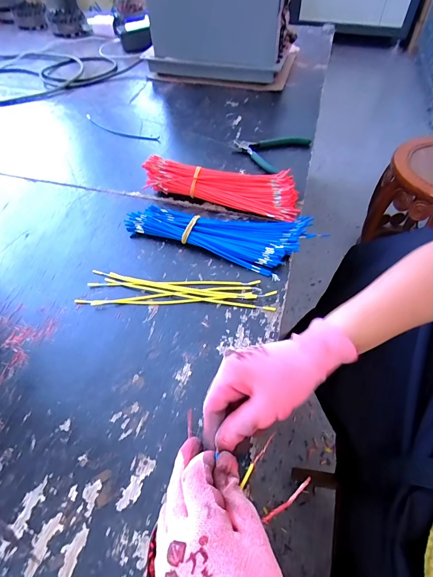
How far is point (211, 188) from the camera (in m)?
0.502
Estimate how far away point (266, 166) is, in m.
0.601
